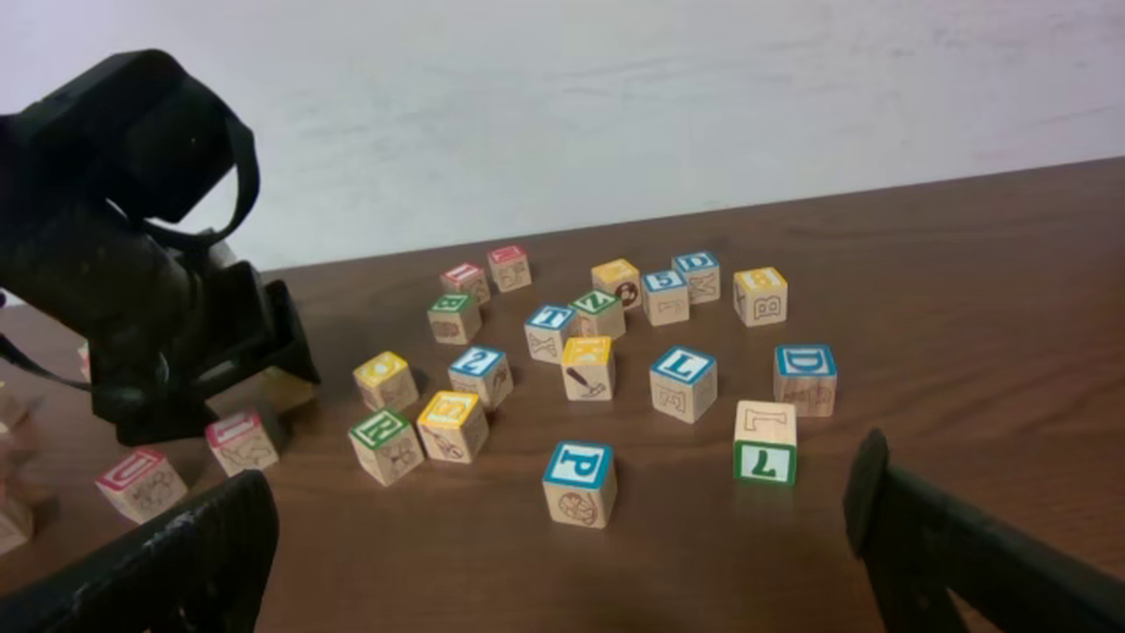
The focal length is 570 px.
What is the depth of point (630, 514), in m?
0.295
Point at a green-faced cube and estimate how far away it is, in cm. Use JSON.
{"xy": [384, 438], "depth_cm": 32.9}
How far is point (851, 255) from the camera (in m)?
0.483
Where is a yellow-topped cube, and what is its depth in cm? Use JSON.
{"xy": [587, 354], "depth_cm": 36.7}
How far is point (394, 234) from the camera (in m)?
0.634
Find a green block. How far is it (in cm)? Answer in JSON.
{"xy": [763, 459], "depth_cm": 28.9}
